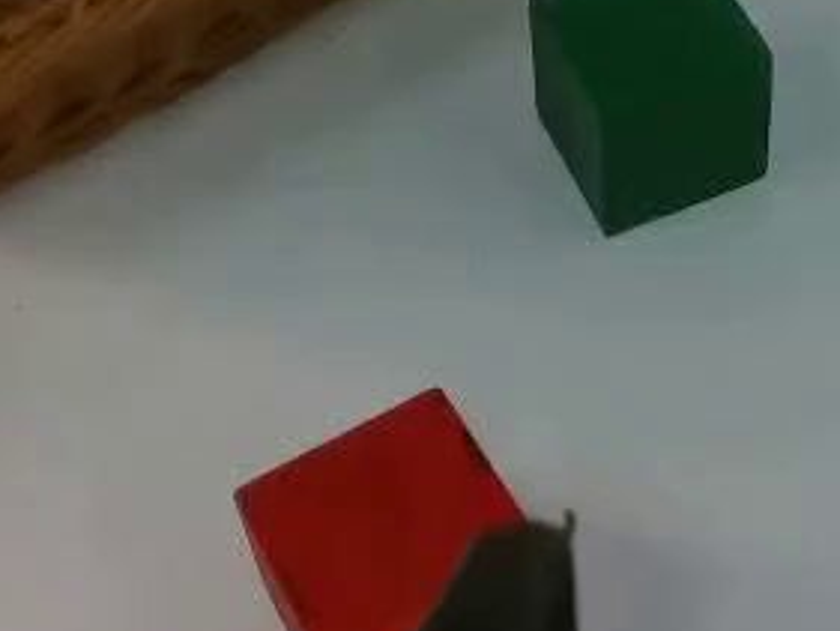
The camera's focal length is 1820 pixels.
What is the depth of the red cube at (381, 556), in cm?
36.4
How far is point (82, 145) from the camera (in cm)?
50.0
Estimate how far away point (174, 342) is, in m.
0.461
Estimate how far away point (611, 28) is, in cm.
46.1
